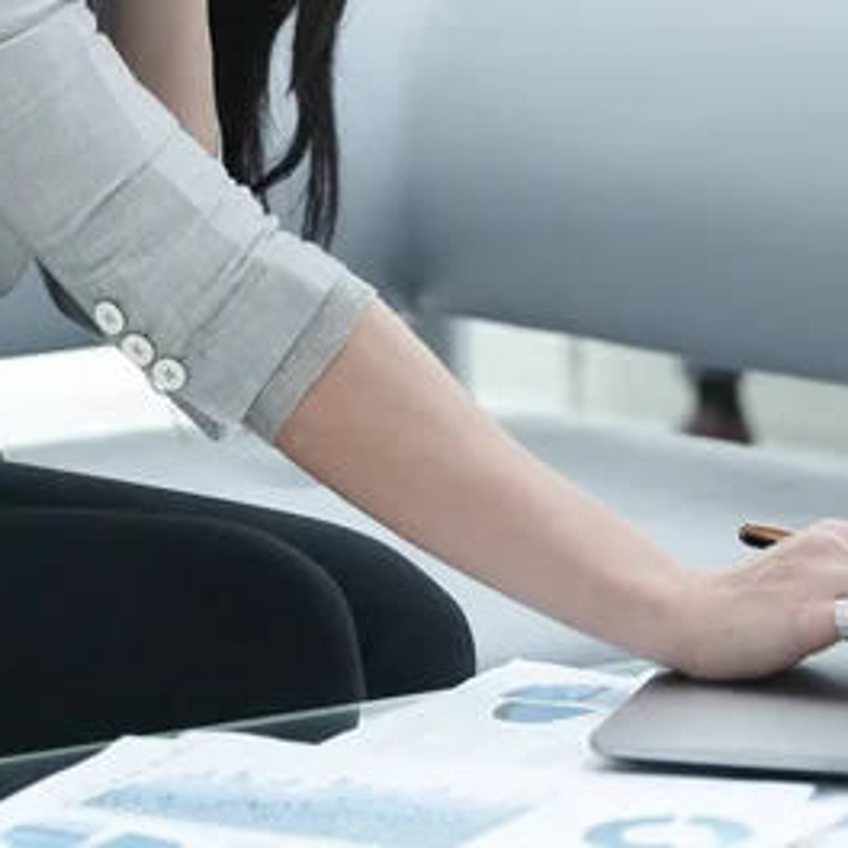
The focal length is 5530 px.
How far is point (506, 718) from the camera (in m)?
2.576
